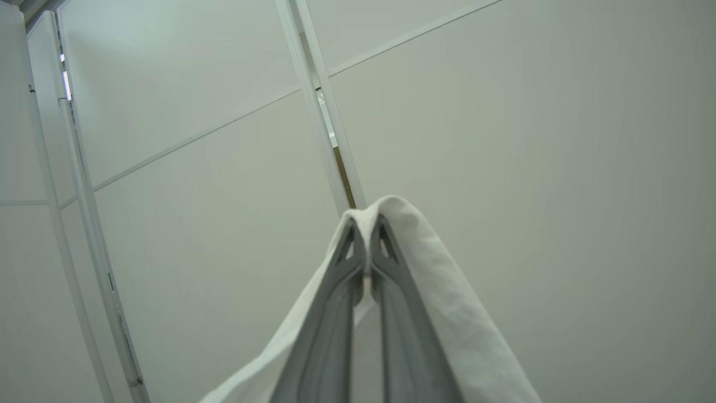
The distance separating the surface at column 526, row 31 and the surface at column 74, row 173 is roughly 101.8 centimetres.
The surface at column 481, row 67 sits 43.8 centimetres from the camera.
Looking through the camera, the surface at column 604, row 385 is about 42.8 centimetres away.
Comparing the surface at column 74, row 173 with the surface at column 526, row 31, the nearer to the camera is the surface at column 526, row 31.
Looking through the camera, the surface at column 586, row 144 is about 41.4 centimetres away.
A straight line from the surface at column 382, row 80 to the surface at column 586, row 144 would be 33.6 centimetres long.
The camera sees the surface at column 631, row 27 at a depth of 39.0 centimetres.
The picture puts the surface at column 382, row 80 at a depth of 47.4 centimetres.
